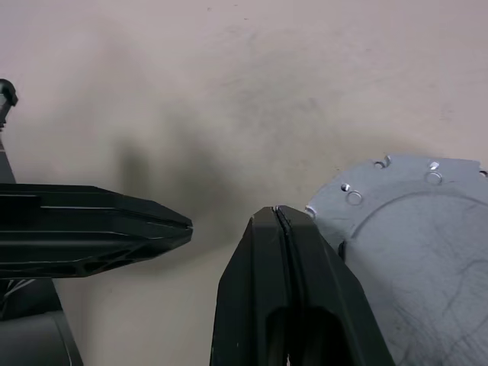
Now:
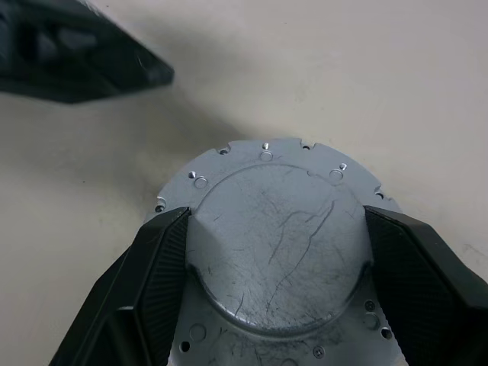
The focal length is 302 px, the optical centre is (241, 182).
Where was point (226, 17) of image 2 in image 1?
[365, 30]
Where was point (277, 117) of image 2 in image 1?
[423, 141]
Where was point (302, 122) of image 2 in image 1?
[453, 148]
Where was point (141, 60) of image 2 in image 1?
moved
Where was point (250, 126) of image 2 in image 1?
[390, 148]
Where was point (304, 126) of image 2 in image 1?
[456, 152]
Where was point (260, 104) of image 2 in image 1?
[403, 125]
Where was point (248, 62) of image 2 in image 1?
[390, 79]
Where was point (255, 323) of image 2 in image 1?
out of view
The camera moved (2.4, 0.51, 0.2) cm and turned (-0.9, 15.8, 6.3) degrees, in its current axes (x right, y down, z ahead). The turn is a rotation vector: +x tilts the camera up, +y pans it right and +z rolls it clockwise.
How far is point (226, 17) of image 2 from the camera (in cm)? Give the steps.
Match in image 1: (365, 30)
Lens distortion: small
With the camera's turn undone = (365, 30) rotated by (0.9, -15.8, -6.3) degrees = (260, 26)
Shift in x = 260 − 226 = 34 px
Pixels from centre = 260 − 241 = 19 px
Depth = (focal length × move right − pixels from centre × move ahead) ÷ shift = (302 × 2.4 − 19 × 0.2) ÷ 34 = (724.8 − 3.8) ÷ 34 = 721 ÷ 34 = 21.2 cm
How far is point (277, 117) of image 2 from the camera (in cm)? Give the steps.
Match in image 1: (423, 141)
Lens distortion: small
With the camera's turn undone = (423, 141) rotated by (0.9, -15.8, -6.3) degrees = (319, 128)
Shift in x = 319 − 277 = 42 px
Pixels from centre = 319 − 241 = 78 px
Depth = (focal length × move right − pixels from centre × move ahead) ÷ shift = (302 × 2.4 − 78 × 0.2) ÷ 42 = (724.8 − 15.6) ÷ 42 = 709.2 ÷ 42 = 16.9 cm
